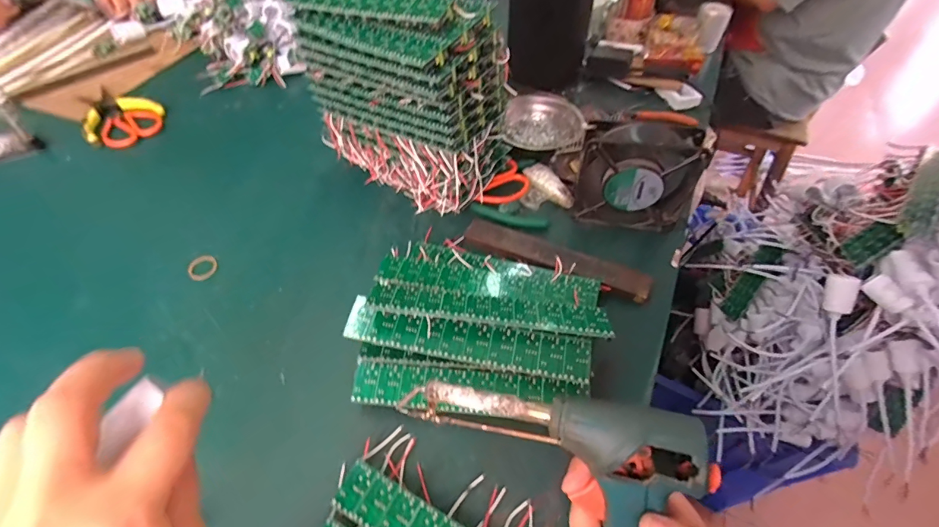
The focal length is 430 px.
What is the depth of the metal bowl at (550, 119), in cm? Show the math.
Edges: (504, 123), (586, 123)
True size: about 11.7 cm
Size in the image = 586 - 504 = 82 px
Depth = focal length * true size / size in the image = 430 * 11.7 / 82 = 61.4 cm
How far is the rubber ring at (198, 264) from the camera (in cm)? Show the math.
Edges: (187, 267), (218, 267)
True size: about 3.5 cm
Size in the image = 218 - 187 = 31 px
Depth = focal length * true size / size in the image = 430 * 3.5 / 31 = 48.5 cm
